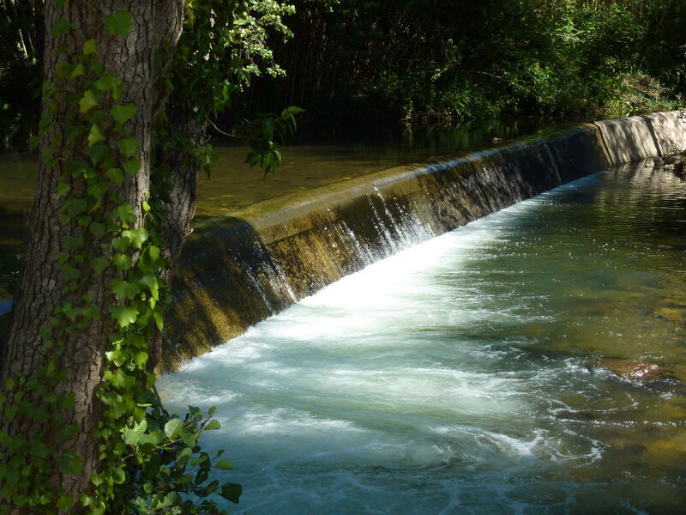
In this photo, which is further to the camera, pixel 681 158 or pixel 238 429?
pixel 681 158

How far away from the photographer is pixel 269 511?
3.76 m

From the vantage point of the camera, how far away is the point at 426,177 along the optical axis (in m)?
9.84

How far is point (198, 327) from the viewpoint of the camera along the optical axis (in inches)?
218

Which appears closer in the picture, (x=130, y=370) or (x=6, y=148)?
(x=130, y=370)

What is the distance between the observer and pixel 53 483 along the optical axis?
281 cm

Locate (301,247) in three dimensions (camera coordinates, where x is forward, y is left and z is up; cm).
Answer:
(711, 31, 7)

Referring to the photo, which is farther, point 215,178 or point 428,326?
point 215,178

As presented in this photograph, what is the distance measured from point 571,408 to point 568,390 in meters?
0.26

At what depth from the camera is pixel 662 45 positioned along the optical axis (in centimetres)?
1855

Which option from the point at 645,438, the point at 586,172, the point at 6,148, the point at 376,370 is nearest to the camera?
the point at 645,438

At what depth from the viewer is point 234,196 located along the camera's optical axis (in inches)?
334

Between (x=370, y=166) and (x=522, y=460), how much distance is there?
7225 millimetres

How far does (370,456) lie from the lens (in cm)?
427

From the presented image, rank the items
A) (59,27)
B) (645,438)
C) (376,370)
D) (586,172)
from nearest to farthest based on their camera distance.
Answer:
1. (59,27)
2. (645,438)
3. (376,370)
4. (586,172)

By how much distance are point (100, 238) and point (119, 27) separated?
0.59 meters

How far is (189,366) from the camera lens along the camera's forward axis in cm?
527

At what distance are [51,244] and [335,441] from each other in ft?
6.74

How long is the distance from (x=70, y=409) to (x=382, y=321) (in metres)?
3.74

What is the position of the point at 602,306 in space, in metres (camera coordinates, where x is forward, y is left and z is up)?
(6.71, -1.83, -0.35)

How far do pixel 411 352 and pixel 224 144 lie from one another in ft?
25.1

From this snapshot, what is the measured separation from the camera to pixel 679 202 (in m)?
11.7

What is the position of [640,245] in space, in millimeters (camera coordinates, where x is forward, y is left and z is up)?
(8906, -2788, 108)
